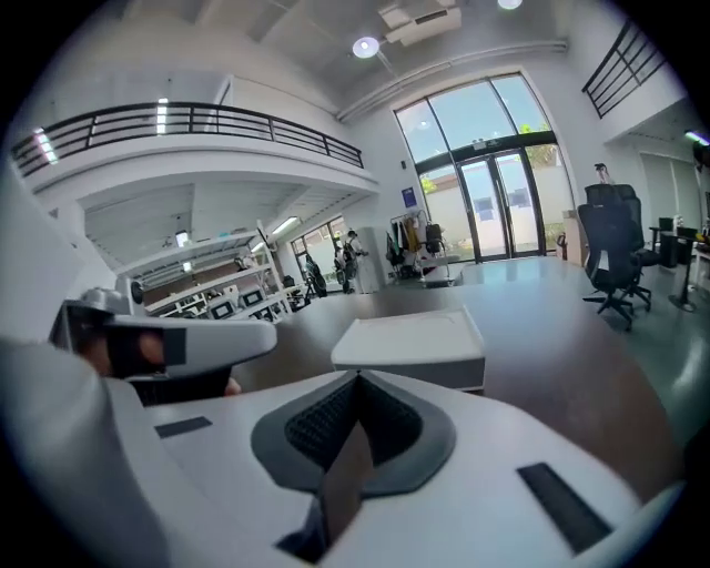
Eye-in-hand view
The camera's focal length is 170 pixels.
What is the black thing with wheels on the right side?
It's an office chair.

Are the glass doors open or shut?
They look shut.

What's the z-distance of the box located at (411,337) from the camera? Measure in feet.
0.9 ft

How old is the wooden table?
Can't tell from the photo.

